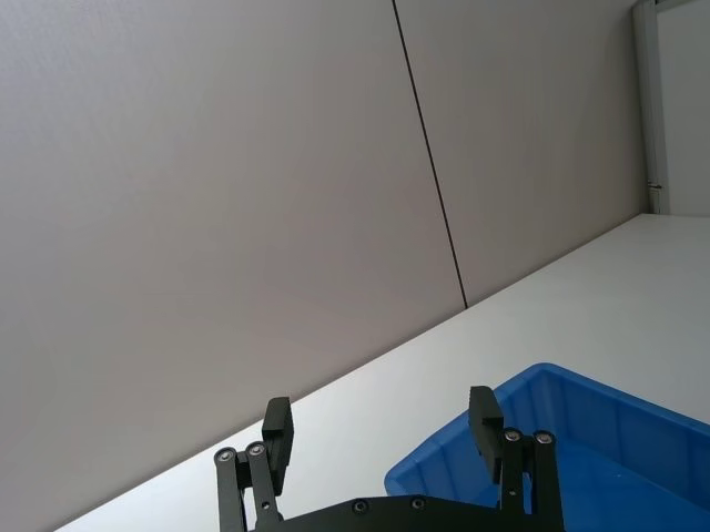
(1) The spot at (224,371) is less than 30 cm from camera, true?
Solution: no
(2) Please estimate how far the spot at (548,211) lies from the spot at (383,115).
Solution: 326 mm
